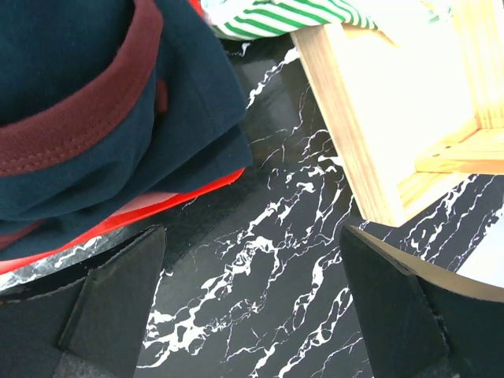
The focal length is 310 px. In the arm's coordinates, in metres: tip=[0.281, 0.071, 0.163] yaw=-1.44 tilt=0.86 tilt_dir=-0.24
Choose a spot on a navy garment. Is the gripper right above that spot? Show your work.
Navy garment: pixel (87, 145)
Where the gripper would land: (190, 200)
Offset right in the image ≈ -0.066 m
Offset up in the image ≈ 0.040 m
Image right, in the arm's axes = (cos(yaw), sin(yaw)) = (cos(-1.44), sin(-1.44)) = (0.130, -0.991)
Image up, in the arm's axes = (-sin(yaw), cos(yaw)) = (0.991, 0.130)
Move = offset right × image right + offset up × image up = -0.066 × (0.130, -0.991) + 0.040 × (0.991, 0.130) = (0.031, 0.071) m
Target = tip + move = (0.281, 0.071) + (0.031, 0.071) = (0.312, 0.142) m
Length of the move = √(0.031² + 0.071²) = 0.077 m
Lined up (within 0.02 m)? 0.077 ≥ 0.02, so no
